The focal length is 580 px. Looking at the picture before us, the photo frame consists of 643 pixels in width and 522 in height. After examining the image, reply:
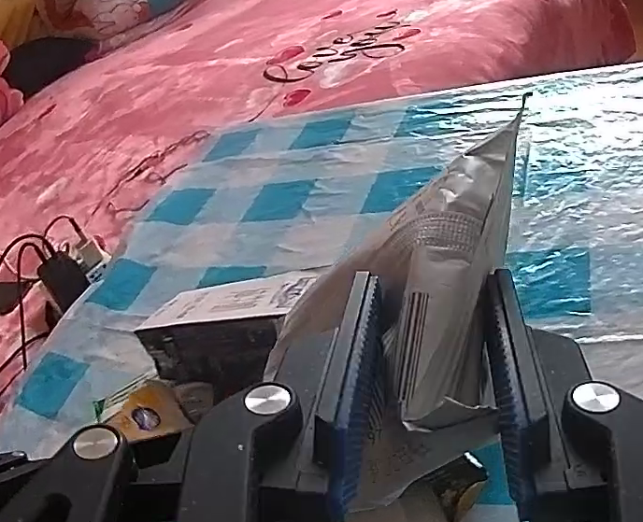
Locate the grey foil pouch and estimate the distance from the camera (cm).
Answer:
(450, 275), 10.8 cm

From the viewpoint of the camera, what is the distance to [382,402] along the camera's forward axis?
0.351 feet

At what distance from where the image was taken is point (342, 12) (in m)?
1.262

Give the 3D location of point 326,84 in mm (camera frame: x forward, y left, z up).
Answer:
(906, -4, 284)

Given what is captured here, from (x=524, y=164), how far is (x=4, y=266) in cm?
81.7

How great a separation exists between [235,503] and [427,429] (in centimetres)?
5.0

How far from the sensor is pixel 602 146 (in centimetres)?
38.4

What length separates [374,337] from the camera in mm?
105

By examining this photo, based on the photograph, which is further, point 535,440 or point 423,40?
point 423,40

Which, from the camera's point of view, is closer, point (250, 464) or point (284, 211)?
point (250, 464)

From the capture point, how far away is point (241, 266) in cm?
43.9

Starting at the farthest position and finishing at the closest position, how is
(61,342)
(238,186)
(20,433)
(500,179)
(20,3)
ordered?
(20,3), (238,186), (61,342), (20,433), (500,179)

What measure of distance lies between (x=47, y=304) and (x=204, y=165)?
308 millimetres

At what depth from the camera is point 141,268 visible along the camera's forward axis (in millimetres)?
485

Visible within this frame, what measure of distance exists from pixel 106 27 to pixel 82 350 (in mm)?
1855

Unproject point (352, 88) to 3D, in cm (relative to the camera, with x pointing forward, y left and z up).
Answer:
(85.0, -4.5, 26.2)

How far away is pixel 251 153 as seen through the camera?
0.586m

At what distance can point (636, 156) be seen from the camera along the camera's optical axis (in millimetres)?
361
